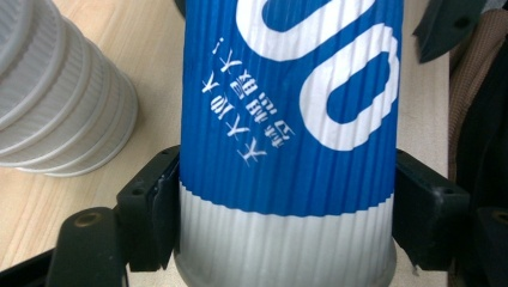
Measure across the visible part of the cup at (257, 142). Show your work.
Real size ≈ 4.8 cm
Endpoints: (181, 140), (394, 146)
Apparent size = sqrt((394 - 181)^2 + (146 - 140)^2) = 213 px
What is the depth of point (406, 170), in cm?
7.1
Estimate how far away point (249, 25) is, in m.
0.047
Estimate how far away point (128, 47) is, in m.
0.179
